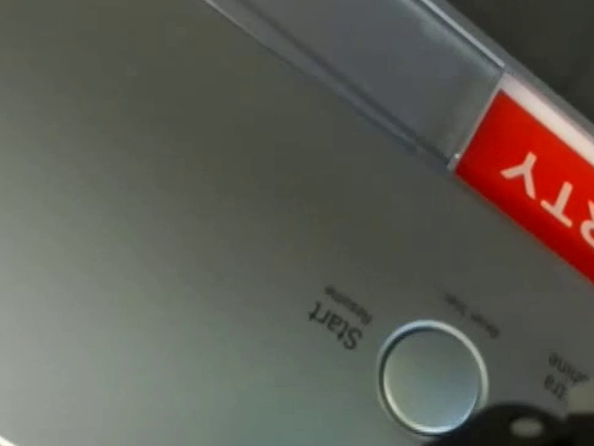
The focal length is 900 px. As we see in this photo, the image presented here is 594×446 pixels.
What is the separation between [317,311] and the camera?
17.1cm

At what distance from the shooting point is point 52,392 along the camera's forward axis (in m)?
0.155

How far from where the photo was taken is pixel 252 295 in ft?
0.554

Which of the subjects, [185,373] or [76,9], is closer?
[185,373]

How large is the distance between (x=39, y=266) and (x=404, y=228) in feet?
0.221

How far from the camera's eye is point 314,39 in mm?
203

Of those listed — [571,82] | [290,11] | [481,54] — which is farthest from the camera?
[571,82]

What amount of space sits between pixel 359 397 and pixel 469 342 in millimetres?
26

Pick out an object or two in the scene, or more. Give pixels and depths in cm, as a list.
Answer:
- round Start button (432, 379): 17.2 cm
- red DIRTY label (581, 201): 21.7 cm

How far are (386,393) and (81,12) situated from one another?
92 millimetres

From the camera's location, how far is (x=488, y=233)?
191mm

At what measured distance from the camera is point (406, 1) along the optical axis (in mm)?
223

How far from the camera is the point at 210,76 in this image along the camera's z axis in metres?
0.186

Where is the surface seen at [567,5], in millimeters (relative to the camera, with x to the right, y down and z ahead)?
(262, -214, 852)

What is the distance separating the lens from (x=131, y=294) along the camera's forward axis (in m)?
0.163

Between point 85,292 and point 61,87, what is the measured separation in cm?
3.9

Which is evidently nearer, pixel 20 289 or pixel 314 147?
pixel 20 289

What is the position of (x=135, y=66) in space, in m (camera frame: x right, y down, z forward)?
(-0.029, -0.029, 0.181)
